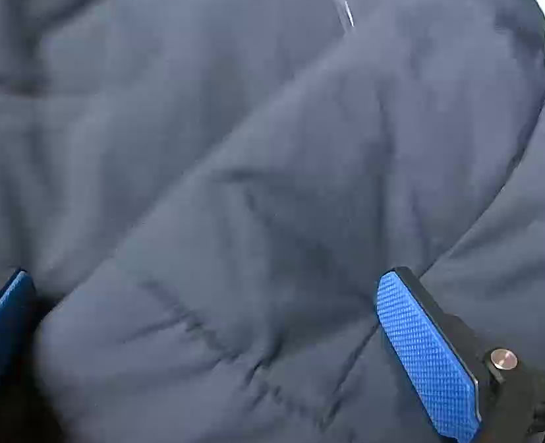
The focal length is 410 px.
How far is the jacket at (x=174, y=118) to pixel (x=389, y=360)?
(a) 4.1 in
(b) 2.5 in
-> (a) 4.1 in
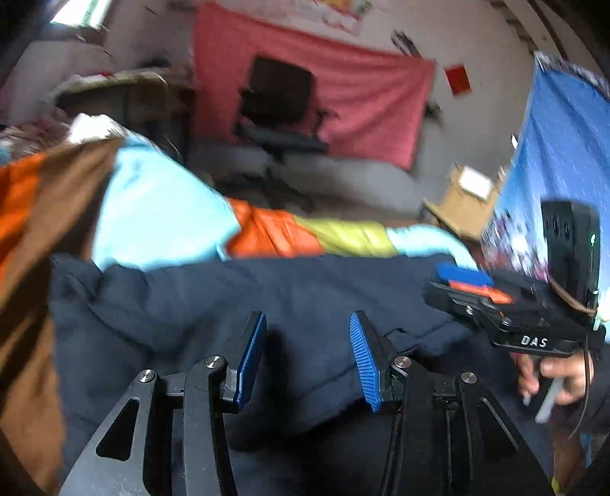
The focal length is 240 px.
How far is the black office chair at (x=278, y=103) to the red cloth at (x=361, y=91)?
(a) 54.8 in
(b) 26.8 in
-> (b) 26.8 in
